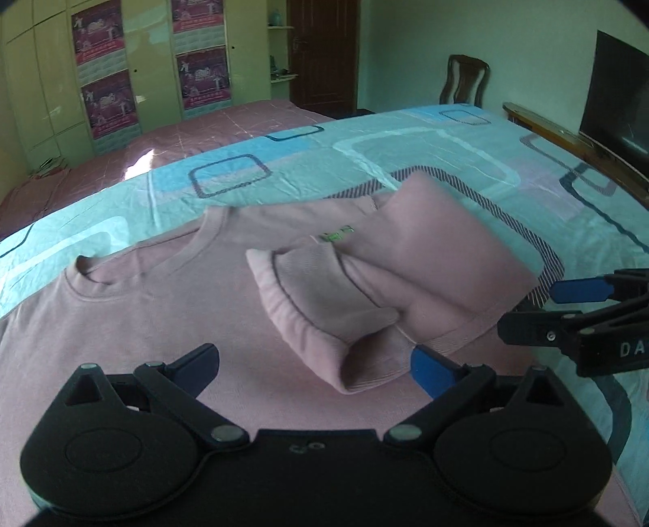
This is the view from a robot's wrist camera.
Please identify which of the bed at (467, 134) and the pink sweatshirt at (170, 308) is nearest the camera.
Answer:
The pink sweatshirt.
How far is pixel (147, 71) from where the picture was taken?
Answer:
60.3 inches.
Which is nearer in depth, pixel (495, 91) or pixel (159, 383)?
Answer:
Pixel (159, 383).
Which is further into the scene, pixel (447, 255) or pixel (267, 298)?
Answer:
Pixel (447, 255).
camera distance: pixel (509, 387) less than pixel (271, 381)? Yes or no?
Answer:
Yes.
